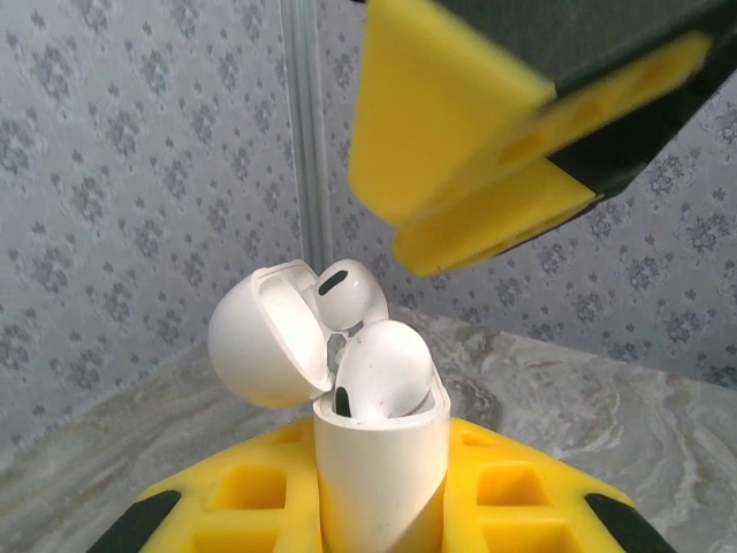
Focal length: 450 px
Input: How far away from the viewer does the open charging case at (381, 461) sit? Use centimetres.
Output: 6.1 centimetres
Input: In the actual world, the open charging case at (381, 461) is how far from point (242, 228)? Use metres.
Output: 0.693 metres
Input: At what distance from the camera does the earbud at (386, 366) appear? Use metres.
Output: 0.068 metres
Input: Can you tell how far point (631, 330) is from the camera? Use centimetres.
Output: 62.8 centimetres
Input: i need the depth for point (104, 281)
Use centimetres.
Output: 53.7 centimetres
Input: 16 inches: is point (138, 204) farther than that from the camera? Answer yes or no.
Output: yes
